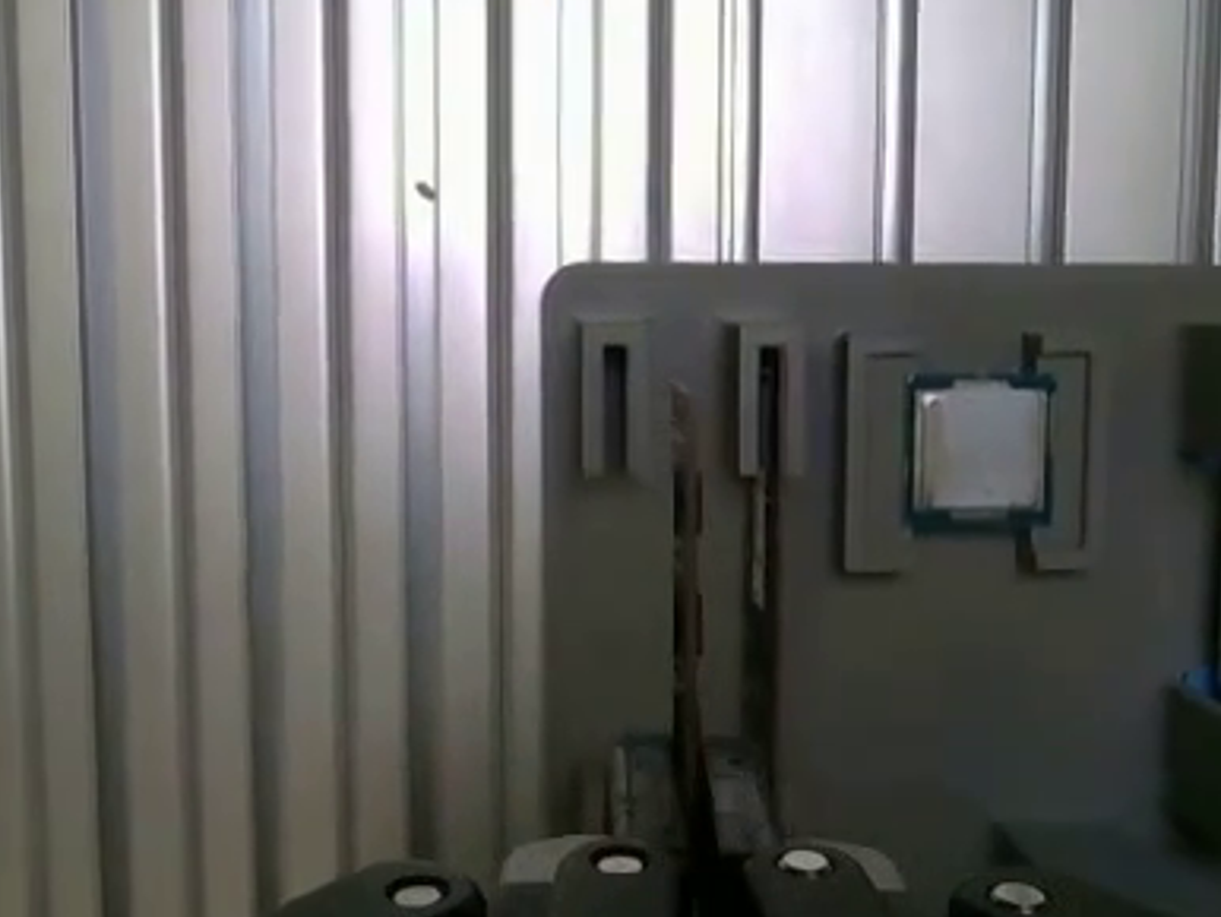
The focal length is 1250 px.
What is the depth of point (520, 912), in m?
0.115
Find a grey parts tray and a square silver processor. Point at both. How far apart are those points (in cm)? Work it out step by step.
Grey parts tray: pixel (985, 668), depth ≈ 31.6 cm
Square silver processor: pixel (979, 431), depth ≈ 29.9 cm
Offset in the image plane ≈ 6.0 cm
Depth offset = 31.6 - 29.9 = 1.7 cm
Total distance = √(offset in the image plane² + depth offset²) = √(6.0² + 1.7²) = 6.2 cm
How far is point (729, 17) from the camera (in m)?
0.306
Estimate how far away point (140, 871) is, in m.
0.319
